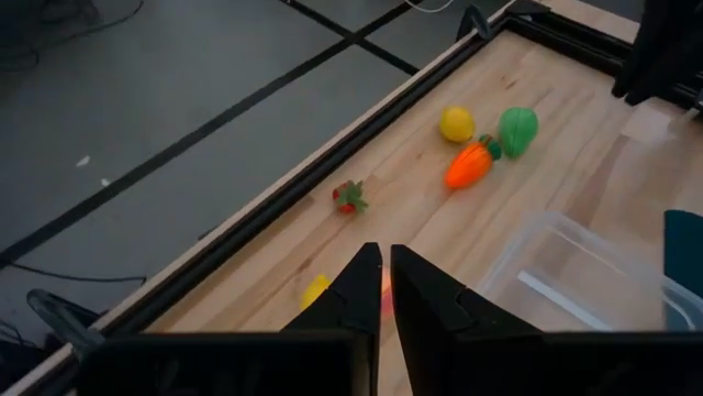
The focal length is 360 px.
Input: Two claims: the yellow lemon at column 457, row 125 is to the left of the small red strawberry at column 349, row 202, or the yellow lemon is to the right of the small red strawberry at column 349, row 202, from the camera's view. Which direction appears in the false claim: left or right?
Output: Left
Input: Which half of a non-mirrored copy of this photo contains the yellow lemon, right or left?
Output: Right
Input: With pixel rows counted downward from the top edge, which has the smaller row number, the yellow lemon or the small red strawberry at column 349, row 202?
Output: The yellow lemon
